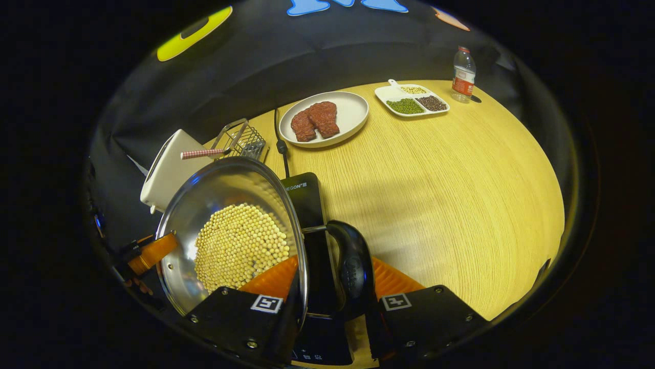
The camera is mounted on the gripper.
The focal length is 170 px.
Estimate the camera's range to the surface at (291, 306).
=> 67 millimetres, roughly.
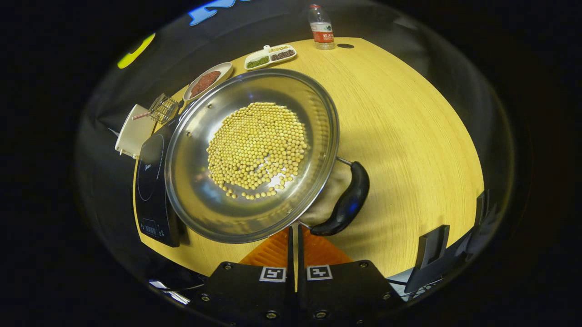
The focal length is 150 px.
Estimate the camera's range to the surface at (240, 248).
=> 187 millimetres, roughly.
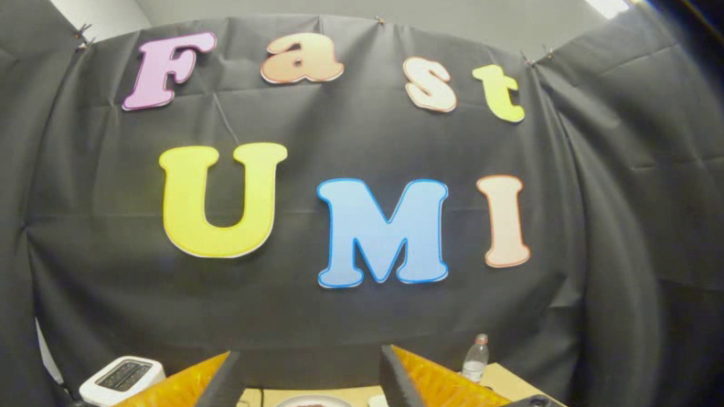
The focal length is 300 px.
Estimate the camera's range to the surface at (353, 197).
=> 762 millimetres, roughly.
